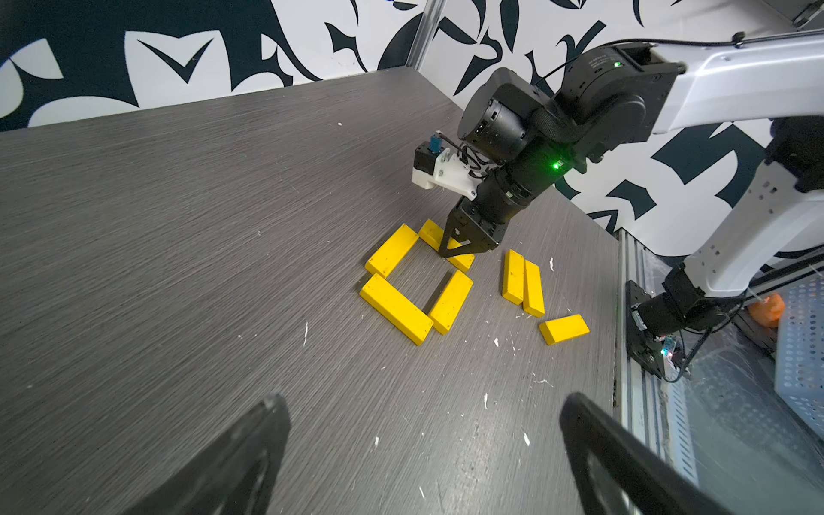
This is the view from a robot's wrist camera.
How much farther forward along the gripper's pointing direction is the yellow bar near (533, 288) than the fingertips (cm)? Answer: 31.9
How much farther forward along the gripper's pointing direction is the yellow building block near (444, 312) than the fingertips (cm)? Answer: 22.2
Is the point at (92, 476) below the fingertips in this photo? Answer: yes
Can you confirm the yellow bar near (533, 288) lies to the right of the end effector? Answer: yes
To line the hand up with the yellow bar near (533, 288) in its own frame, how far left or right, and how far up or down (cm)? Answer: right 18.3, down 17.1
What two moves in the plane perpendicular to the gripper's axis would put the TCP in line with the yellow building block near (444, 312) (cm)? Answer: right 3.3, down 13.8
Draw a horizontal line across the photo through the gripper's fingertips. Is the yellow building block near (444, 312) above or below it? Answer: above
